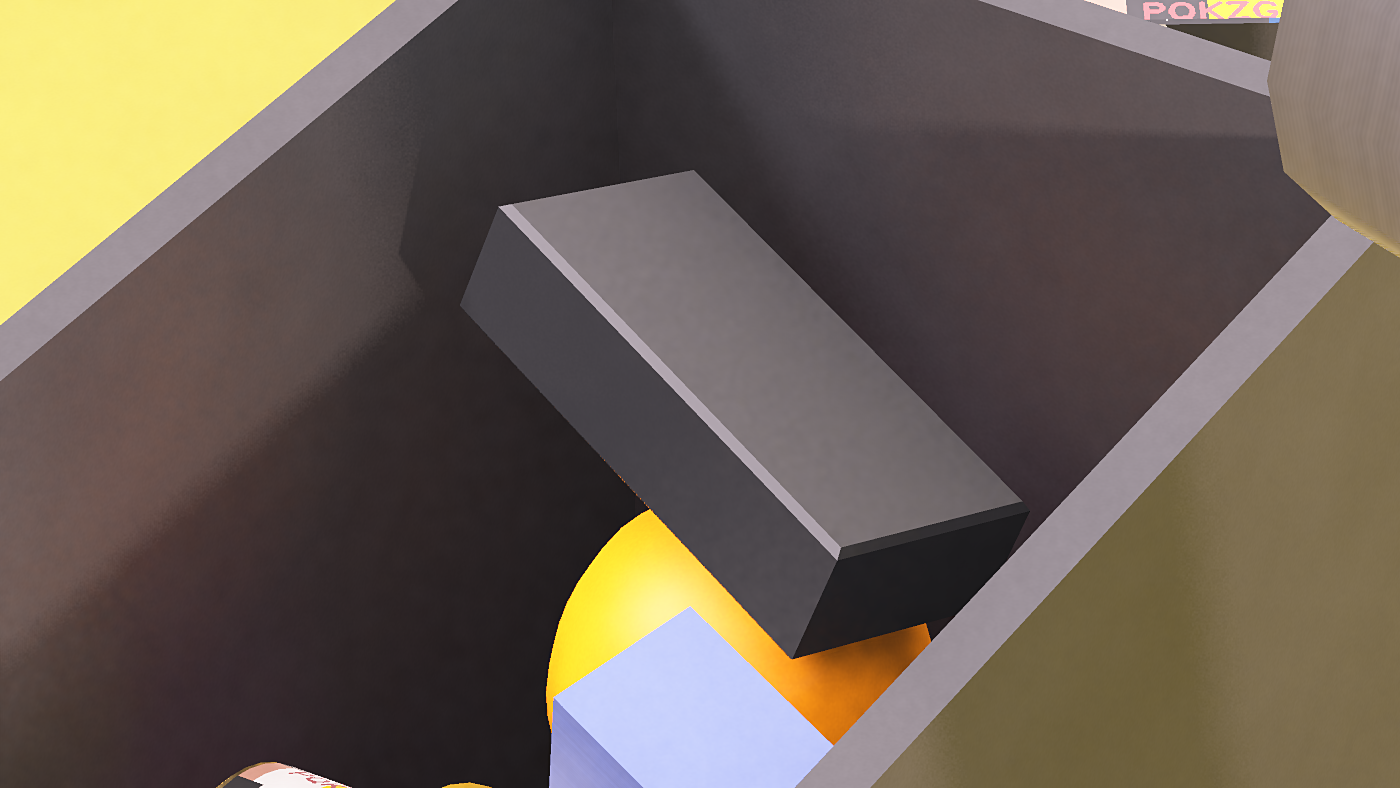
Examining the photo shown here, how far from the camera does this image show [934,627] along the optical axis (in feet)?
3.879

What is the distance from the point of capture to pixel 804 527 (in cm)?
100.5

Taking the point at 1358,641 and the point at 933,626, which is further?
the point at 933,626

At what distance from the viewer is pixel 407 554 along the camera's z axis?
113.6 cm

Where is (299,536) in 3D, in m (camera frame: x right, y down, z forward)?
(-0.079, 0.028, 1.097)

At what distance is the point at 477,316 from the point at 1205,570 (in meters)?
0.157

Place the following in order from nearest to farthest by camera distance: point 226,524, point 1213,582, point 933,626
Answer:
point 1213,582 → point 226,524 → point 933,626

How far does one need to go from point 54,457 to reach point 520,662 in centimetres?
20.3

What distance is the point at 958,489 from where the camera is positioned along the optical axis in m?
1.028

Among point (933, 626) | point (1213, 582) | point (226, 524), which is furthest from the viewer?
point (933, 626)

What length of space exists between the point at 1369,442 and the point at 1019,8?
0.110 meters

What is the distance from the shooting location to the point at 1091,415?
44.15 inches

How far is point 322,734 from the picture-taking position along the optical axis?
113.0 cm

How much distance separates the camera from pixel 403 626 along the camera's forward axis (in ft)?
3.756

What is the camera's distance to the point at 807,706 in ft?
3.393

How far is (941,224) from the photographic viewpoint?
1.116 metres

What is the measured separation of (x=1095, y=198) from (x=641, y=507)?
0.168 meters

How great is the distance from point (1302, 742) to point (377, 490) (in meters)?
0.194

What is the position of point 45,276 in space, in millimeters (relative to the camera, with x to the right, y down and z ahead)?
(-163, -29, 1387)

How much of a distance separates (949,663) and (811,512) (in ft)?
0.296

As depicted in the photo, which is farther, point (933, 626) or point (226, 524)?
point (933, 626)

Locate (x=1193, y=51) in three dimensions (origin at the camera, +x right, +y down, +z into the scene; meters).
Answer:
(0.094, -0.065, 1.062)
